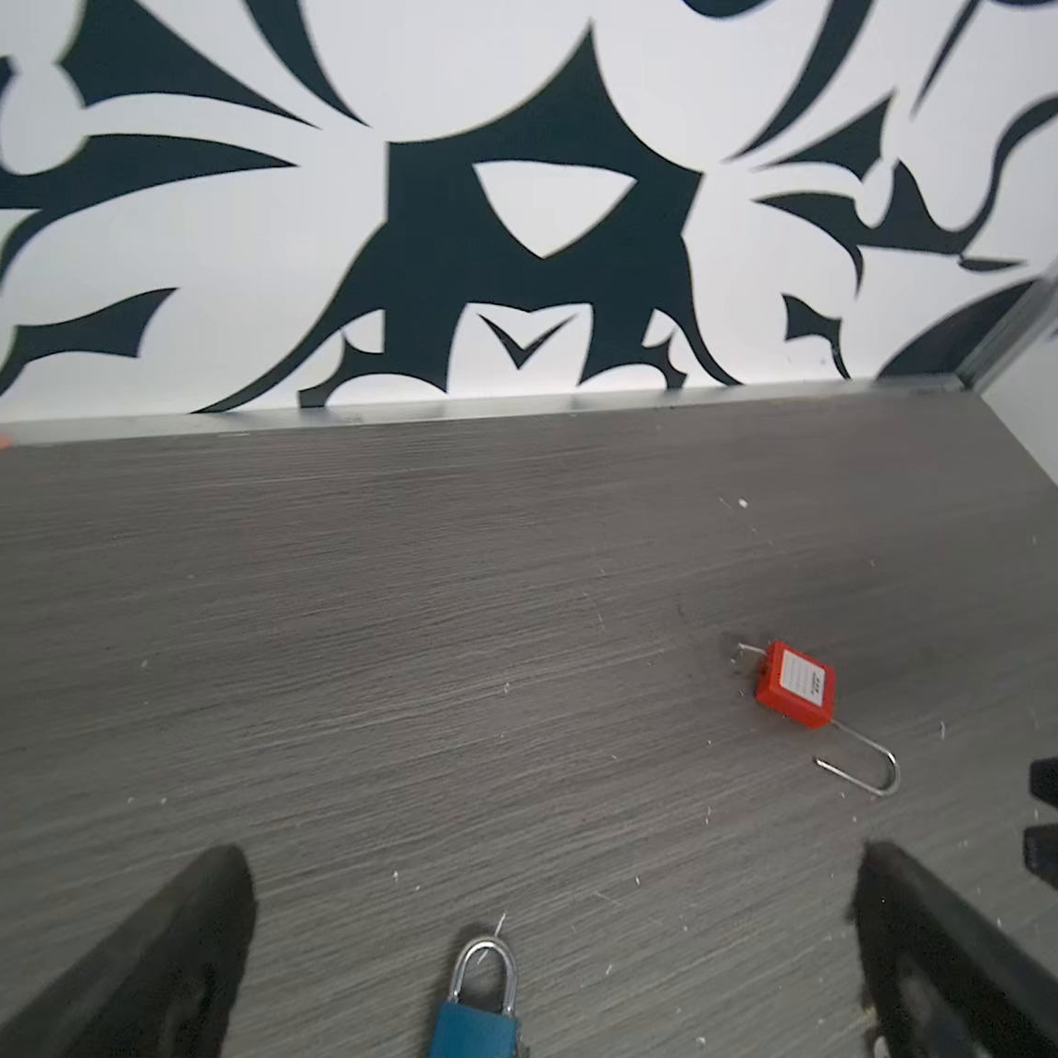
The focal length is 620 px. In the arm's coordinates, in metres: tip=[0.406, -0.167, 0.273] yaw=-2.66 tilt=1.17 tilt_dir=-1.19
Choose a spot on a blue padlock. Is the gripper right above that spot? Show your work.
Blue padlock: at (477, 1038)
Where the gripper would land: (418, 1019)
Error right in the picture: about 0.026 m
Error up in the picture: about -0.007 m
Picture right, in the arm's axes = (cos(yaw), sin(yaw)) = (cos(-2.66), sin(-2.66)) = (-0.886, -0.463)
Picture up, in the arm's axes = (-sin(yaw), cos(yaw)) = (0.463, -0.886)
Move = error right * picture right + error up * picture up = 0.026 * (-0.886, -0.463) + (-0.007) * (0.463, -0.886) = (-0.026, -0.006) m
Goal = tip + move = (0.406, -0.167) + (-0.026, -0.006) = (0.380, -0.173) m
Length of the move = sqrt((-0.026)^2 + (-0.006)^2) = 0.027 m
Lined up (within 0.02 m)? 0.027 >= 0.02, so no
